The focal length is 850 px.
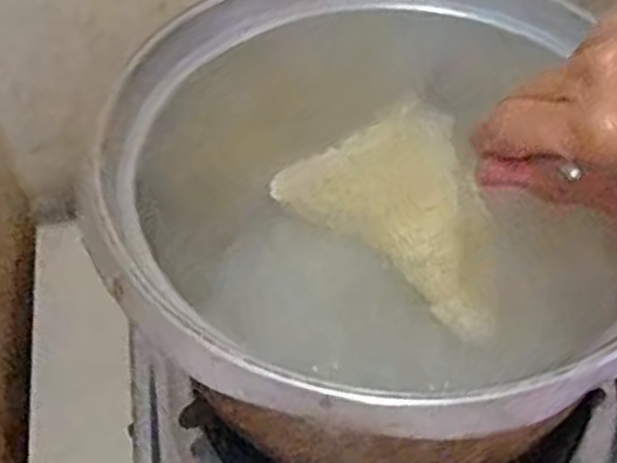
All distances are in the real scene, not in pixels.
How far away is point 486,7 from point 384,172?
0.106 meters

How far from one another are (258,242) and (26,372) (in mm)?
251

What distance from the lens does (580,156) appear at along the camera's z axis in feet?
0.870

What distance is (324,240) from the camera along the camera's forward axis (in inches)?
18.72

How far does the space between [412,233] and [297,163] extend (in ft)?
0.247

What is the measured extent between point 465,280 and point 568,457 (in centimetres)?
11.1

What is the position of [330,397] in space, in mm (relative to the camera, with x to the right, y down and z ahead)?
(8, 54, 273)

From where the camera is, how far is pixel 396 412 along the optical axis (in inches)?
10.70

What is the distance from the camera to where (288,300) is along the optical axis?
46.5cm

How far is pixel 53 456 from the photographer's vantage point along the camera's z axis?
56.9cm

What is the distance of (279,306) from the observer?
46.4 centimetres

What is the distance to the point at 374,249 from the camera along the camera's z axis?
473mm

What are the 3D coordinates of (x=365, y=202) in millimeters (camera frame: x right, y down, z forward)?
(33, -16, 474)

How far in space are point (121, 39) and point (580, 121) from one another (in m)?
0.428

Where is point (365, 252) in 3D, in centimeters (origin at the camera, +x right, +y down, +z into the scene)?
(3.3, 1.2, 47.3)

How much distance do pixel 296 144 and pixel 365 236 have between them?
0.066 meters

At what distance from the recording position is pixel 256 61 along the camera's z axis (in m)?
0.481

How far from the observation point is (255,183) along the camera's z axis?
1.564 feet
